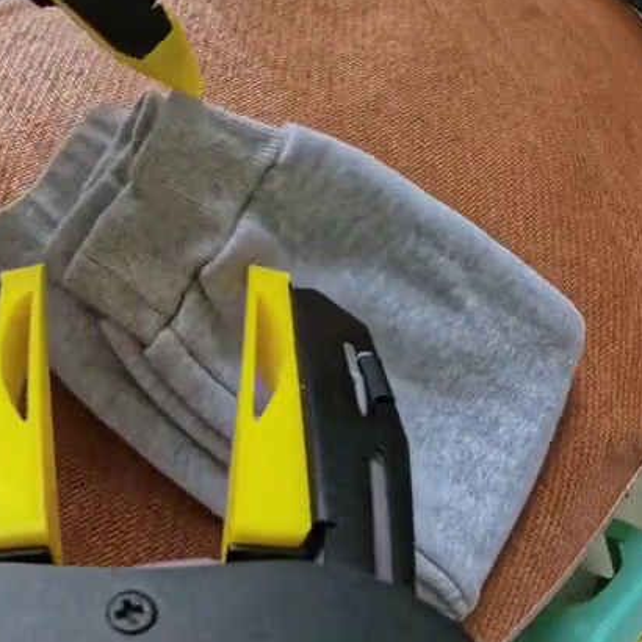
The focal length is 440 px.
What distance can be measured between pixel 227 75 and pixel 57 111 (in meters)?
0.127

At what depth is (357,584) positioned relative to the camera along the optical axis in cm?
5.6

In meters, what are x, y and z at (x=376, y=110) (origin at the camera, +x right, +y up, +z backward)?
(0.049, 0.152, -0.309)

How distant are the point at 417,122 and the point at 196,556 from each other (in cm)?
32.3

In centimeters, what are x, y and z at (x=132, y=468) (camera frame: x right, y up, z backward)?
(-9.6, -8.3, -21.5)

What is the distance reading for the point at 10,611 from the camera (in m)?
0.038

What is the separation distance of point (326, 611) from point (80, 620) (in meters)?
0.031

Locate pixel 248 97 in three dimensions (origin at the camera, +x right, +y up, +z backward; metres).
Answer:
(-0.043, 0.156, -0.282)

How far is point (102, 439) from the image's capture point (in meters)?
0.212

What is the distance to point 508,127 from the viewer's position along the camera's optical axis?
34.5 cm

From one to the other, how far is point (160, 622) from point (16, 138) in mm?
307

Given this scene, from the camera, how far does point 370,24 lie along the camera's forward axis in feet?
1.085

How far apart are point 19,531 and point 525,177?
15.08 inches

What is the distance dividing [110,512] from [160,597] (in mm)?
198

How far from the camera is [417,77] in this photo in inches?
12.96

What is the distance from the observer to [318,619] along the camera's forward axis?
5.1 cm

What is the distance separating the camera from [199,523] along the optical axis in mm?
222

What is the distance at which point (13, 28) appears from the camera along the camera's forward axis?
0.240 meters
